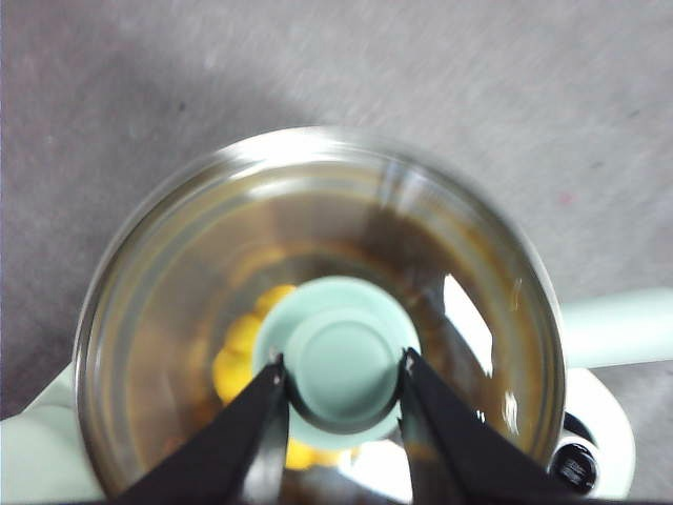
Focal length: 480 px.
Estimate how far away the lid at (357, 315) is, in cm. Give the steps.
True size ≈ 15.5 cm
Opposite edges: (81, 315), (555, 315)
Size in pixels = 555 - 81 = 474 px
Depth = focal length × true size / size in pixels = 480 × 15.5 / 474 = 15.7 cm
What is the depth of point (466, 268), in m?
0.17
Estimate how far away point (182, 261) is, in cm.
16.1
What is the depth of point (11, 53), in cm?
32.2
